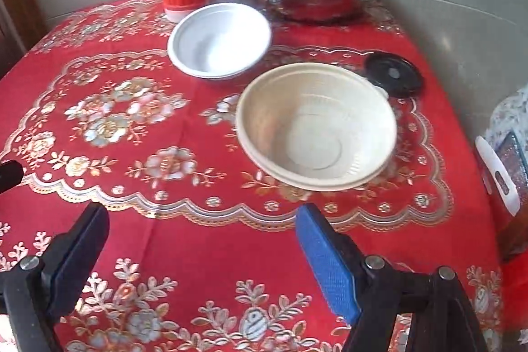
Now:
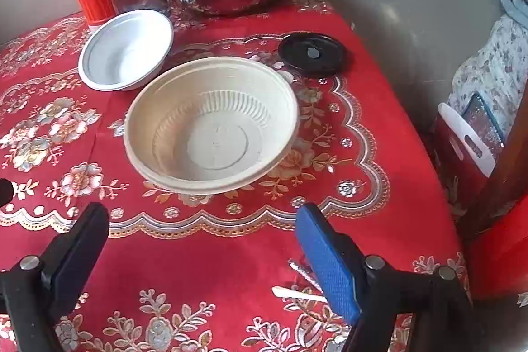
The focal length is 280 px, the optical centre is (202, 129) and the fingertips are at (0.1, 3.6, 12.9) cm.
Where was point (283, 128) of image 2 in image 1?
[380, 140]
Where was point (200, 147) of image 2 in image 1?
[298, 146]
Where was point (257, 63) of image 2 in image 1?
[355, 75]
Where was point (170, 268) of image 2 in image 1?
[268, 260]
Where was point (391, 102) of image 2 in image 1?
[456, 129]
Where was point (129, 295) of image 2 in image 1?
[224, 285]
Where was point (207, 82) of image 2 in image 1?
[309, 85]
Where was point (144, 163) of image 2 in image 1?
[259, 152]
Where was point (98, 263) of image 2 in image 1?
[191, 250]
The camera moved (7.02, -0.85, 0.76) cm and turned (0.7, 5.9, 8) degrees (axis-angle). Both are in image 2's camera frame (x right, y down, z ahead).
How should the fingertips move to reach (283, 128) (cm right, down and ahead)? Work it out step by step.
In image 1: (380, 140)
Lens distortion: too large to triangulate
Estimated depth ≈ 21.7 cm
Right of the camera ≈ 6.5 cm
Down from the camera ≈ -0.1 cm
Offset = (right, down, depth) - fingertips = (6.5, -0.1, 21.7) - (0.1, 3.6, 12.9) = (6.4, -3.7, 8.8) cm
Would the fingertips close on that exact spot? no
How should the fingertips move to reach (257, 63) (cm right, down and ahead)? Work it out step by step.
In image 1: (355, 75)
Lens distortion: too large to triangulate
Estimated depth ≈ 25.3 cm
Right of the camera ≈ 5.2 cm
Down from the camera ≈ -6.2 cm
Offset = (right, down, depth) - fingertips = (5.2, -6.2, 25.3) - (0.1, 3.6, 12.9) = (5.1, -9.8, 12.4) cm
Would the fingertips close on that exact spot? no
